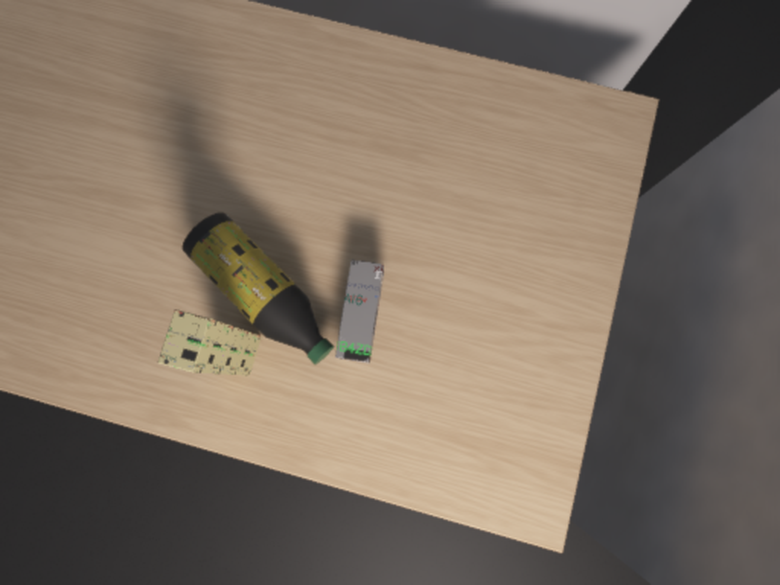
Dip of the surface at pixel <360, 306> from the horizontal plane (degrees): 0
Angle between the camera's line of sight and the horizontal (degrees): 81
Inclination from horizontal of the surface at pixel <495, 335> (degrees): 0
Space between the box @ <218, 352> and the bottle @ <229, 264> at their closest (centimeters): 0.6
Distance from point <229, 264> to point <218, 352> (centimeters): 12.2
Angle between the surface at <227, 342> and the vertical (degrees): 0
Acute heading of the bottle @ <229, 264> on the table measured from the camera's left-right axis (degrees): 45
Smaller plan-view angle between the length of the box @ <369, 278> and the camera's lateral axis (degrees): 81
